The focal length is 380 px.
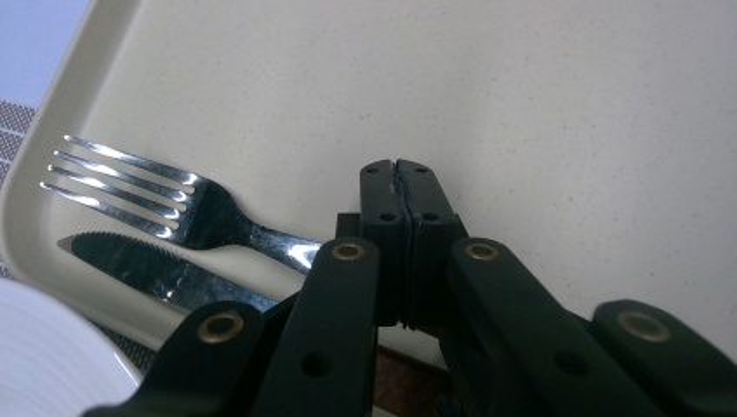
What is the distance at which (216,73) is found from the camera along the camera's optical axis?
13.3 centimetres

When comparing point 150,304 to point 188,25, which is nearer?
point 150,304

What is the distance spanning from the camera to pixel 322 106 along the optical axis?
0.120 meters

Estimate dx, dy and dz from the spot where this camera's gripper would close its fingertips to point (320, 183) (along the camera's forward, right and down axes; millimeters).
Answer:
(2, -25, -14)

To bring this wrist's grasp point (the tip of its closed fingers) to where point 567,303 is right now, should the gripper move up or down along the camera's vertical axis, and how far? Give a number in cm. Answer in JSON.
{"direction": "down", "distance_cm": 1.7}

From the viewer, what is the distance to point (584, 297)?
0.093 meters

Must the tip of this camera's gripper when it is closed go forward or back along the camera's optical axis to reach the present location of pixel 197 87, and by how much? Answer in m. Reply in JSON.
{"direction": "forward", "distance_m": 0.021}

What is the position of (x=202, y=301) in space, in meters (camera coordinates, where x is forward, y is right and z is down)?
(0.110, -0.048, 0.028)

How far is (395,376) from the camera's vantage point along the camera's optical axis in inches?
3.24

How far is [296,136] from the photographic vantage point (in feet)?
0.394

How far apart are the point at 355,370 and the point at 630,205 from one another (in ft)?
0.281

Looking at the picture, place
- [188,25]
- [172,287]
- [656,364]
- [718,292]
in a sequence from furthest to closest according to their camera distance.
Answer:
[188,25] → [172,287] → [718,292] → [656,364]

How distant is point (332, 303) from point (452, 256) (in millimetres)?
27

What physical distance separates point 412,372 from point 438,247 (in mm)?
28

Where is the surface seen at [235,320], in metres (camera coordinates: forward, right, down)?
(0.061, -0.021, 0.018)

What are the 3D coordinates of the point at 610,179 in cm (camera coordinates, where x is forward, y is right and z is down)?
(9.8, 6.4, -0.7)

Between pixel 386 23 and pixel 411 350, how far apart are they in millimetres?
99

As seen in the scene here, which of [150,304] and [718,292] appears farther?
[150,304]

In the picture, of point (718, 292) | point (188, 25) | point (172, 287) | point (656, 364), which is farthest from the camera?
point (188, 25)

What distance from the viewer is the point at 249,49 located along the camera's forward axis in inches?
5.20

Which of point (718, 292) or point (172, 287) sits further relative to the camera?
point (172, 287)

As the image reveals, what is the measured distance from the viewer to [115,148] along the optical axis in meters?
0.137

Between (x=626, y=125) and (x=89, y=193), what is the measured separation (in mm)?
173

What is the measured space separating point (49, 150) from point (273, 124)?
0.088 m

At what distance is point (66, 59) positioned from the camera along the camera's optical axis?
5.48 inches

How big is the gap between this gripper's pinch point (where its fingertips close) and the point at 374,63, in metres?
0.054

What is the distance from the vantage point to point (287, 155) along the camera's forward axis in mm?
119
